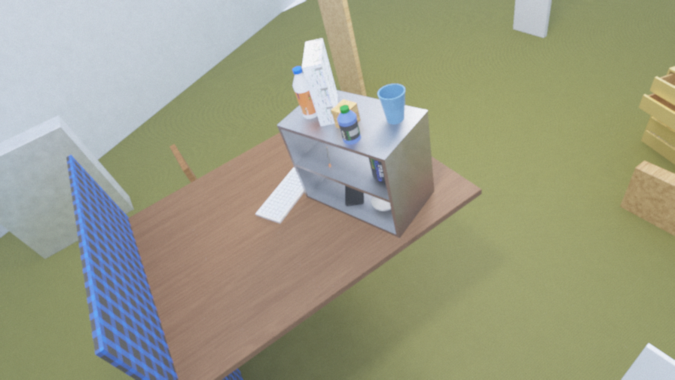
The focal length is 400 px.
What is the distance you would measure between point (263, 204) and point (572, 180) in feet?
6.56

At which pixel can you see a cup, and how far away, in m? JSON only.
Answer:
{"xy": [392, 105], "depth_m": 1.212}

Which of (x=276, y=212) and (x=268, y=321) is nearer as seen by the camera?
(x=268, y=321)

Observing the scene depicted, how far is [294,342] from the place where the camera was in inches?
86.82

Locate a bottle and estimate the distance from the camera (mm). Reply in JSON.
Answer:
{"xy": [348, 125], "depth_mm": 1202}

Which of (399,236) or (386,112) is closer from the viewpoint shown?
(386,112)

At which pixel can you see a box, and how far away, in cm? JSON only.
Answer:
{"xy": [319, 80], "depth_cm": 123.5}

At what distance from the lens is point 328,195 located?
1645mm

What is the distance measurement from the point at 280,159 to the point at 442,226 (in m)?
1.18

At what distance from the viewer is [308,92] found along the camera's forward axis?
4.385 ft

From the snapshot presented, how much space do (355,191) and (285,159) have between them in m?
0.46

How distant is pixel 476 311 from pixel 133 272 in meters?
1.64

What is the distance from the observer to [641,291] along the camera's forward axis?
1.98 meters

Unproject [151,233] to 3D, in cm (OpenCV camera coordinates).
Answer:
(-81.8, 19.0, 175.4)

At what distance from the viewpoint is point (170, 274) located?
1.56 m

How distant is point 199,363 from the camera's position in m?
1.27

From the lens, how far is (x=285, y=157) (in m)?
1.91

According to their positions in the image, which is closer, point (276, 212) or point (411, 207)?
point (411, 207)

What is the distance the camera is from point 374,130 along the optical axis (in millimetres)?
1275

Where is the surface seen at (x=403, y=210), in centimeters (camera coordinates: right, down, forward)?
(22.8, 7.2, 138.1)
